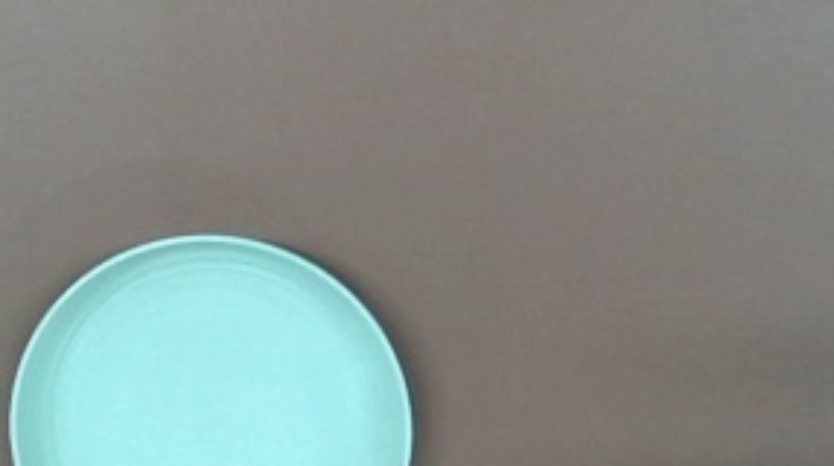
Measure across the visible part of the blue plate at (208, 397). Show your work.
True span ≈ 19.7 cm
Opposite edges: (10, 428), (409, 428)
Apparent span = 409 - 10 = 399 px
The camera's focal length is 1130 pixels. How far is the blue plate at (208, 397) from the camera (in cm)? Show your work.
Depth = focal length · true span / apparent span = 1130 · 19.7 / 399 = 55.8 cm
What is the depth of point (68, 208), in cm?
56.5
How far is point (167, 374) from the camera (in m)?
0.572
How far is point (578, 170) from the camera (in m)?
0.558
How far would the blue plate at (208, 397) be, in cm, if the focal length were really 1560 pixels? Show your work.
Depth = focal length · true span / apparent span = 1560 · 19.7 / 399 = 77.0 cm
